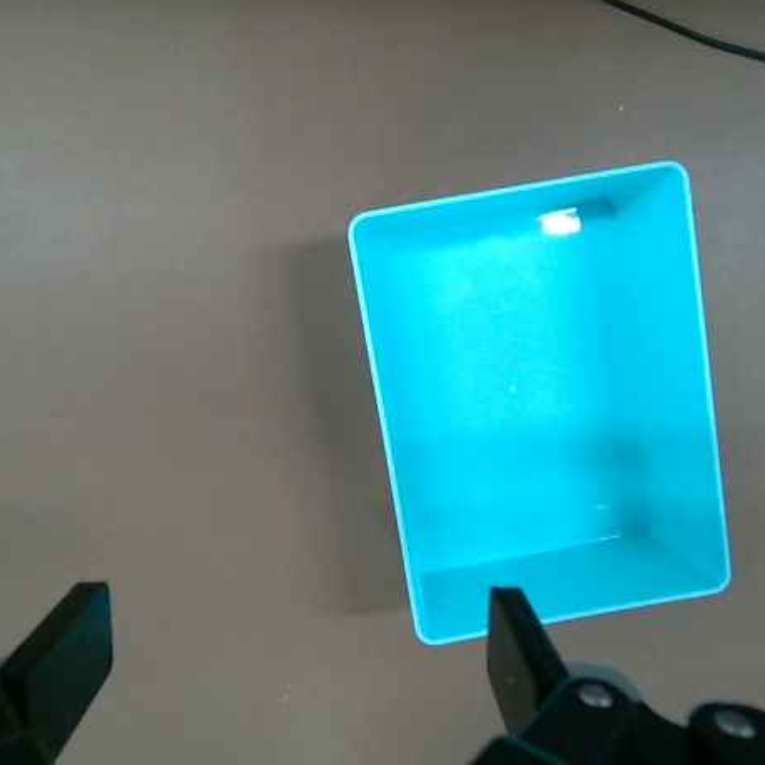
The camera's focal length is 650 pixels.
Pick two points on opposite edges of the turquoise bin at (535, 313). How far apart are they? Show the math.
Actual size ≈ 25.3 cm
Edges: (383, 431), (709, 376)
Size in the image = √((709 - 383)² + (431 - 376)²) = 331 px
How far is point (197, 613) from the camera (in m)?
0.575
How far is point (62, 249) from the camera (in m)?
0.538
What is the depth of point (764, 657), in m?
0.593
